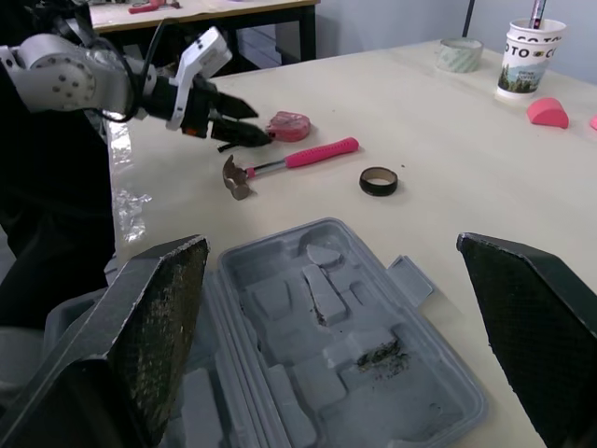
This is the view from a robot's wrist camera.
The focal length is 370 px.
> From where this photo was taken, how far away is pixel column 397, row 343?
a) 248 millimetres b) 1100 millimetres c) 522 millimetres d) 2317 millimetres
a
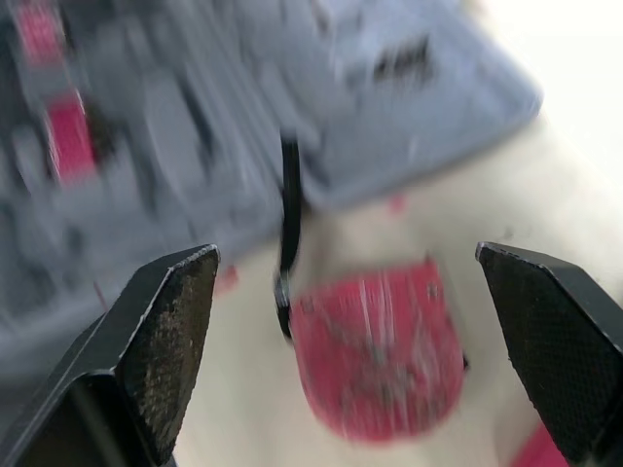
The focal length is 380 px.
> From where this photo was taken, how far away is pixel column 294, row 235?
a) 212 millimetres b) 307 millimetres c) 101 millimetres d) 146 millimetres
d
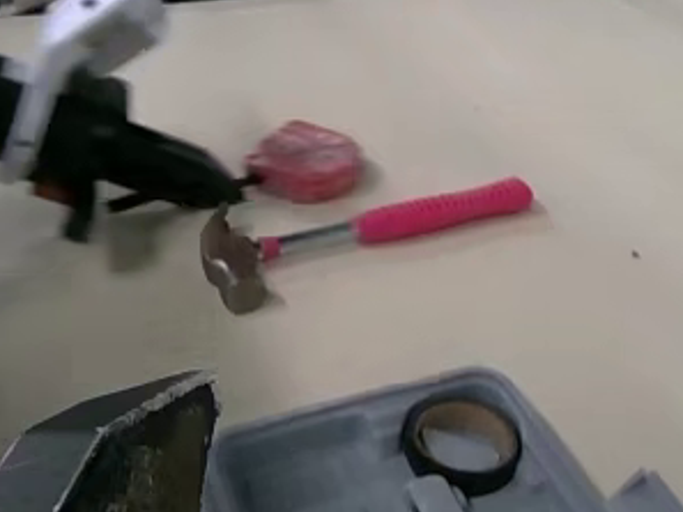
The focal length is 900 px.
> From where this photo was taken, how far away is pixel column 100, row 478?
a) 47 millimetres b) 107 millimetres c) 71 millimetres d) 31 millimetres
c
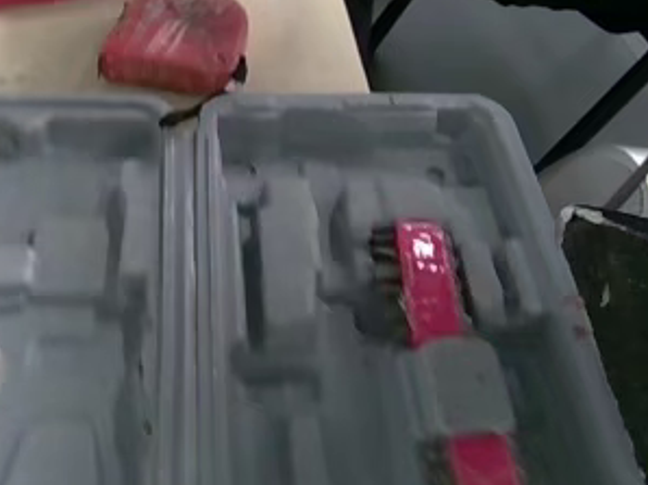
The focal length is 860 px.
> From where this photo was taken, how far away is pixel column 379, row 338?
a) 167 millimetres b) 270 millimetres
b
